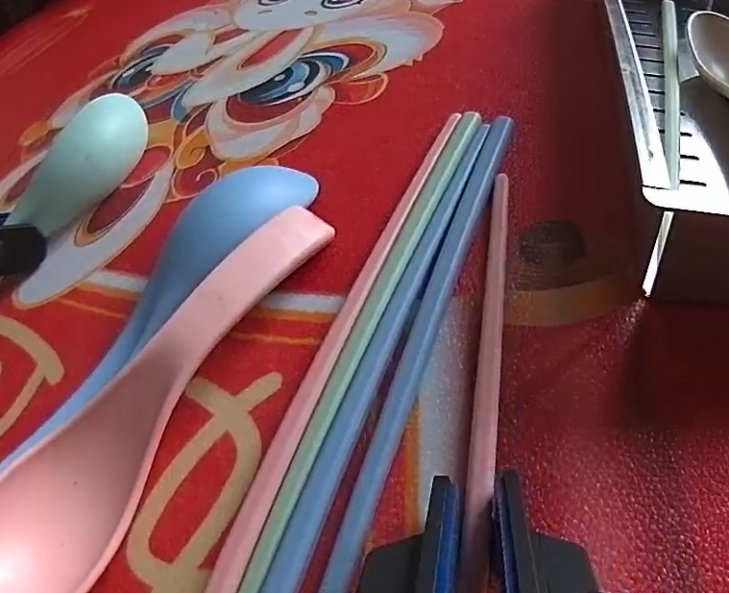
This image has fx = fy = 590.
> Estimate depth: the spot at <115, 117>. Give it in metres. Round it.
Close to 0.22 metres.
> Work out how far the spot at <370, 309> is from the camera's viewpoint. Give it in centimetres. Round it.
Depth: 16 centimetres.
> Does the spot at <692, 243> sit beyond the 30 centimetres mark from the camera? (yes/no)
no
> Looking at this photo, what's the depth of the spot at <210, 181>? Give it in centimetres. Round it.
The camera is 22 centimetres from the spot at <210, 181>.
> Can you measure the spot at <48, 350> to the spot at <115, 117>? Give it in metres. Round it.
Looks like 0.10 metres.
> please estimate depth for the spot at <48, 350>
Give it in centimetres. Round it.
It's roughly 18 centimetres from the lens.
